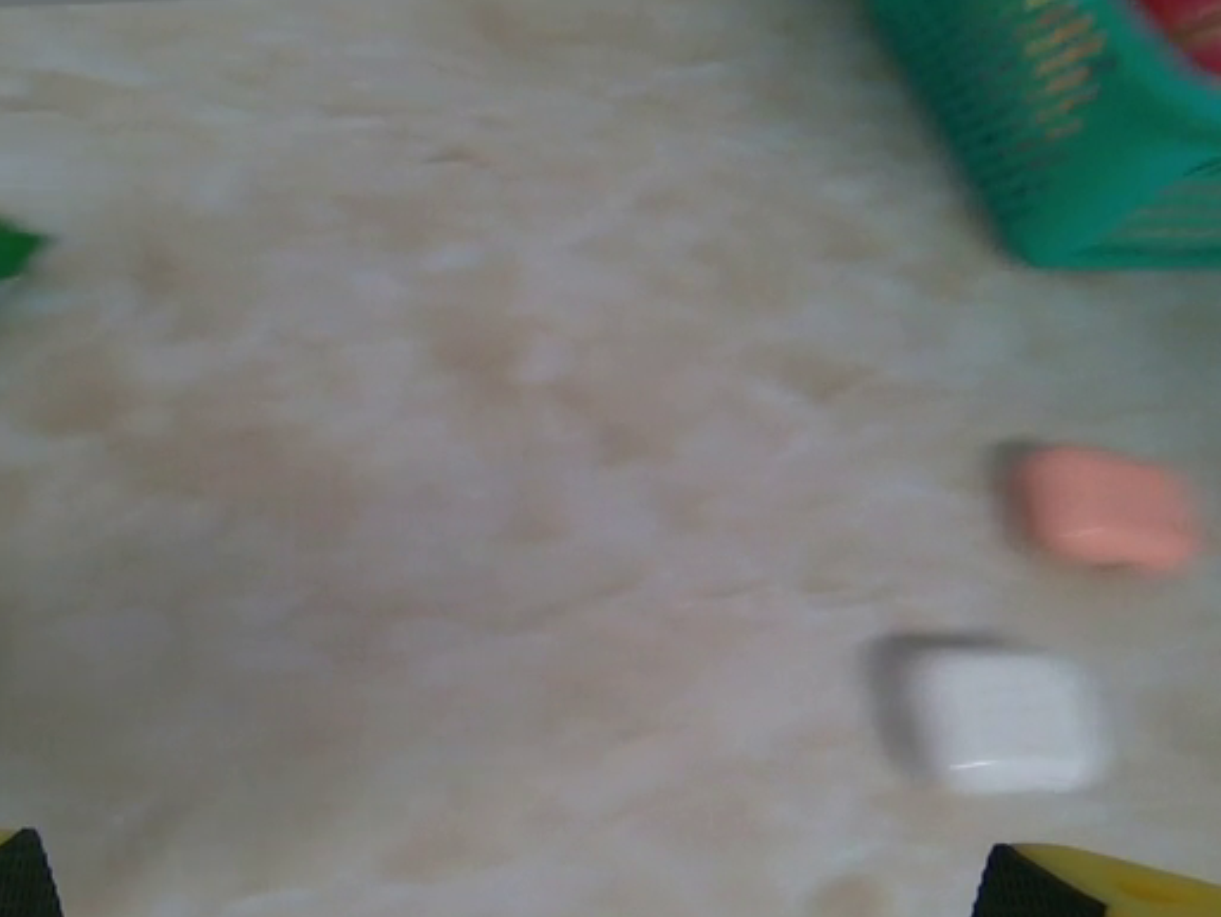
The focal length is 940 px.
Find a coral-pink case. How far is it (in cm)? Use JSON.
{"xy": [1103, 507], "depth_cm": 31.8}
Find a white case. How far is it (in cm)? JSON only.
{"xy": [994, 716], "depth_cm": 28.6}
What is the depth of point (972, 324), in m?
0.381
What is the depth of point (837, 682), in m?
0.291
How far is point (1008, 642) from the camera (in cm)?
30.9
